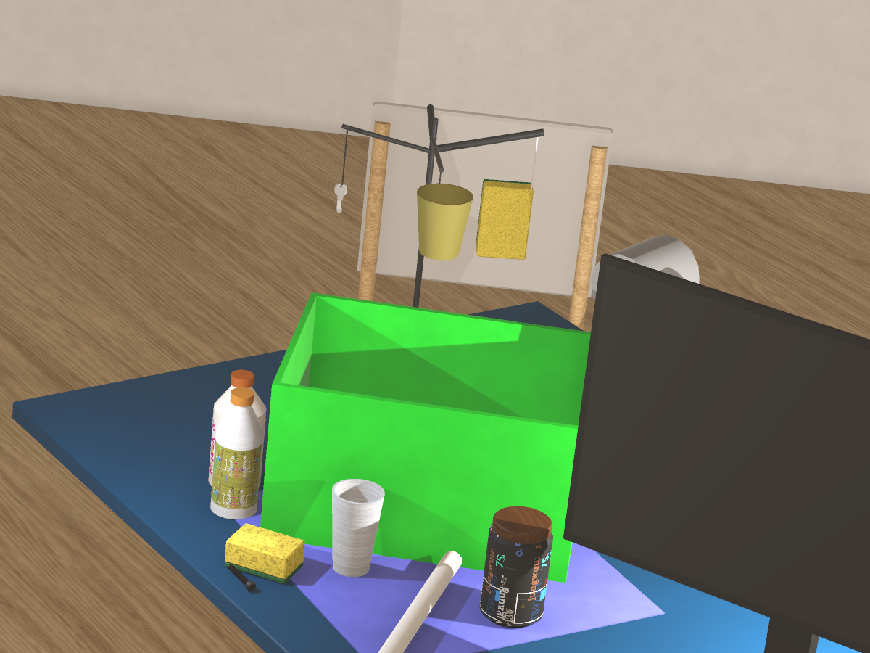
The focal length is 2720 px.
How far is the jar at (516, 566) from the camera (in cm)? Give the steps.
Physical size ~ 15.0 cm
Endpoints: (509, 627), (524, 506)
Size in the image = sqrt((524 - 509)**2 + (627 - 506)**2) = 122 px
Distance = focal length * physical size / size in the image = 2720 * 15.0 / 122 = 334.4 cm
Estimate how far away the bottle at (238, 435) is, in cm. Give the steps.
Physical size ~ 17.8 cm
Endpoints: (232, 519), (242, 387)
Size in the image = sqrt((242 - 232)**2 + (519 - 387)**2) = 132 px
Distance = focal length * physical size / size in the image = 2720 * 17.8 / 132 = 366.8 cm
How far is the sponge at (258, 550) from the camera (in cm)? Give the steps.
Physical size ~ 10.1 cm
Endpoints: (226, 541), (302, 564)
Size in the image = sqrt((302 - 226)**2 + (564 - 541)**2) = 79 px
Distance = focal length * physical size / size in the image = 2720 * 10.1 / 79 = 347.7 cm
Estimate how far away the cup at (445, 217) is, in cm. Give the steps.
Physical size ~ 11.0 cm
Endpoints: (445, 183), (445, 260)
Size in the image = 260 - 183 = 77 px
Distance = focal length * physical size / size in the image = 2720 * 11.0 / 77 = 388.6 cm
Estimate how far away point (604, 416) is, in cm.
323.5
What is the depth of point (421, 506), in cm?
346.7
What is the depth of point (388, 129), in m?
4.73
